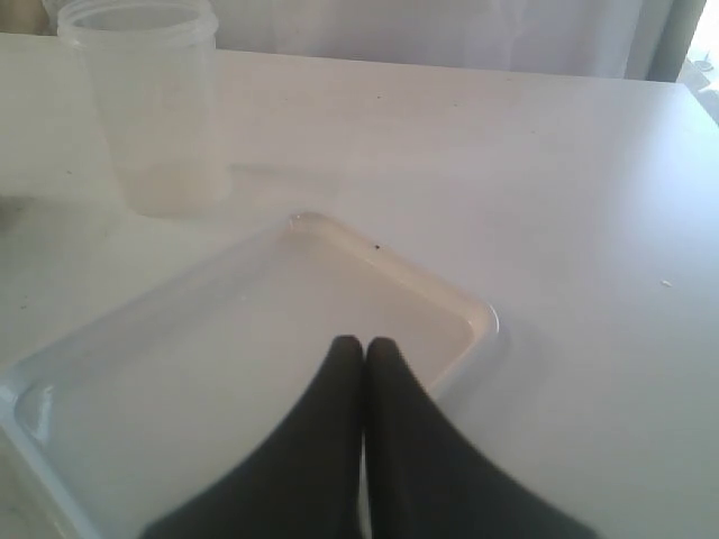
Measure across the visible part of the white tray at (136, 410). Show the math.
True size ≈ 22.6 cm
Edges: (23, 465), (429, 275)
Size in pixels = √((429 − 23)² + (465 − 275)²) = 448 px
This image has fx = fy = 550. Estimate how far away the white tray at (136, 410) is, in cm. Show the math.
Depth = focal length × true size ÷ size in pixels = 550 × 22.6 ÷ 448 = 27.7 cm
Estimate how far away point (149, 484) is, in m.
0.24
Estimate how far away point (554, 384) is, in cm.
28.5
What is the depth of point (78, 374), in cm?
28.5
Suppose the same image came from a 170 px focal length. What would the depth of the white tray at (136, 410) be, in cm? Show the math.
Depth = focal length × true size ÷ size in pixels = 170 × 22.6 ÷ 448 = 8.6 cm
